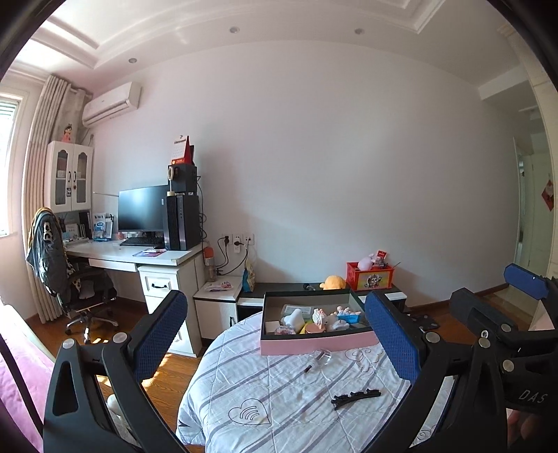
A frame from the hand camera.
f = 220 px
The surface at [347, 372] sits 35 centimetres from the camera.
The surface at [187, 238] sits 136 centimetres from the camera.
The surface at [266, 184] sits 159 centimetres from the camera.
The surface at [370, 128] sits 151 centimetres from the camera.
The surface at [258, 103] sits 153 centimetres from the camera.
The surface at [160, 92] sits 154 centimetres from the camera.
